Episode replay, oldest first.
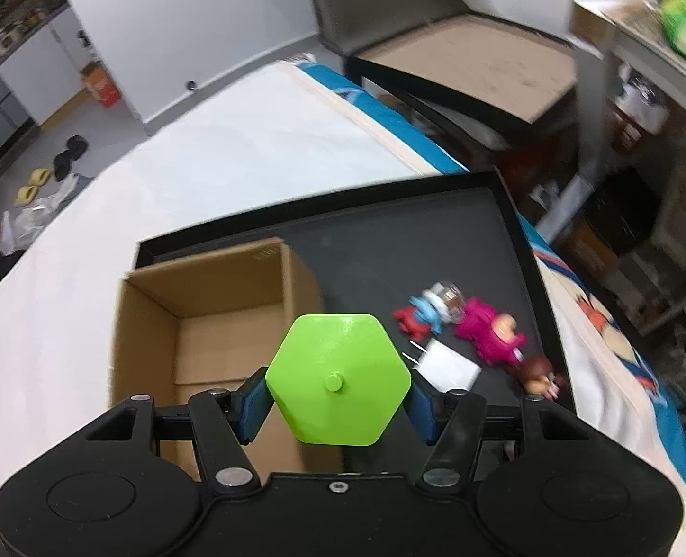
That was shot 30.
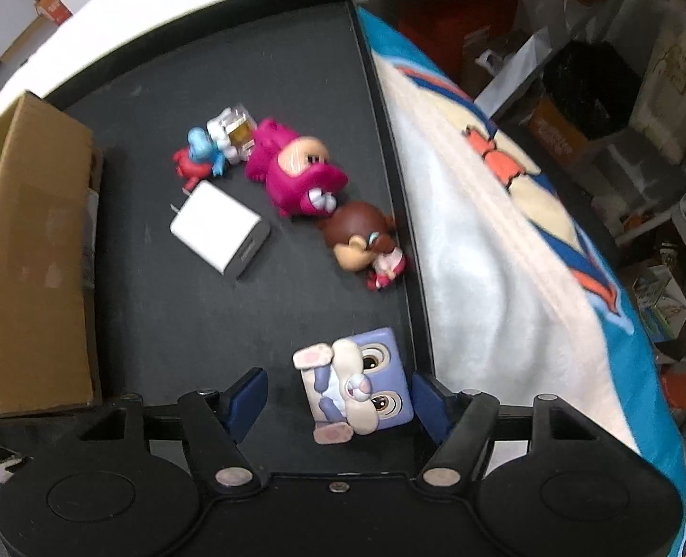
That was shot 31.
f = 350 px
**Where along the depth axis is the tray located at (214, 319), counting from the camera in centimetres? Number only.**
19.7

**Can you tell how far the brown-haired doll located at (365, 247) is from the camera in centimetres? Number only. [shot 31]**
16.0

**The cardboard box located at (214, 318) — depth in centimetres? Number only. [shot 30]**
33.4

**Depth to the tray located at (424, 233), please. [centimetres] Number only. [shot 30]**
35.5

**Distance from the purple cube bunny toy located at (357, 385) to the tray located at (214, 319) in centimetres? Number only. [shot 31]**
10.9

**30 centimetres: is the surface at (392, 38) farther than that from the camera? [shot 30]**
yes

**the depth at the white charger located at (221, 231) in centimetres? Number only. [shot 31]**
18.3

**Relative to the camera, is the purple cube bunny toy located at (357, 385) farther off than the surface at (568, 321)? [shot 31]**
no

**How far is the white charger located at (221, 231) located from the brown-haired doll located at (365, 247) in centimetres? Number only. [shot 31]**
8.0

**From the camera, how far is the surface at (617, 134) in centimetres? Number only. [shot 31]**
41.4

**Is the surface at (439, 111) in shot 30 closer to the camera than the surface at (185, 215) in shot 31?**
no

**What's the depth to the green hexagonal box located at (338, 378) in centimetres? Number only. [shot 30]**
11.4

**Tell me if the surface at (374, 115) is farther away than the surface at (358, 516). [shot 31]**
yes

